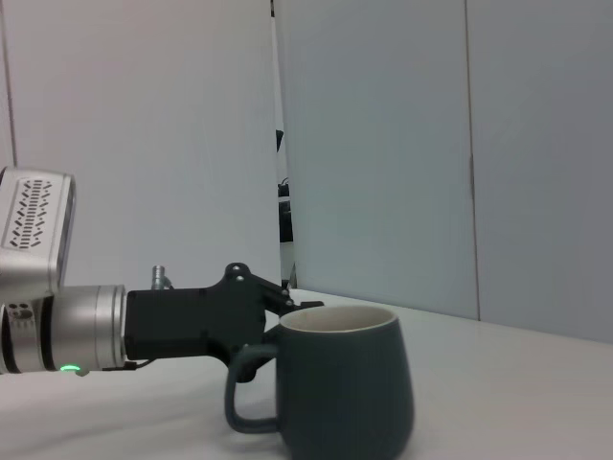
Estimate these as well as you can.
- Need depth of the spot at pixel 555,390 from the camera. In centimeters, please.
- roughly 47.7 centimeters
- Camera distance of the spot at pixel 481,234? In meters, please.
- roughly 0.699 meters
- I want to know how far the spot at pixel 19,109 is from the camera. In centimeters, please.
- roughly 74.8 centimeters
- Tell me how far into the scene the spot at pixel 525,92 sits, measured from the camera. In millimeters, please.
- roughly 634 millimeters
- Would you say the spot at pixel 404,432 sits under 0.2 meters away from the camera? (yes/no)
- no
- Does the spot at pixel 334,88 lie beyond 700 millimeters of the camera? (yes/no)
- yes
